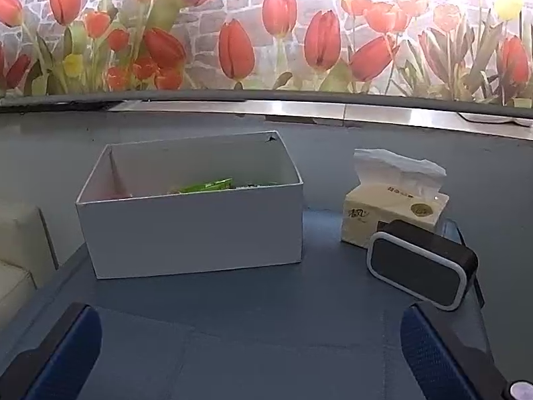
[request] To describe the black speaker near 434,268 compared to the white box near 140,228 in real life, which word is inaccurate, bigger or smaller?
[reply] bigger
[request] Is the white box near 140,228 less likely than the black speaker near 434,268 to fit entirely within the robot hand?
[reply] yes
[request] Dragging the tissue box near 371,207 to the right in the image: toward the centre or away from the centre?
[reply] away from the centre
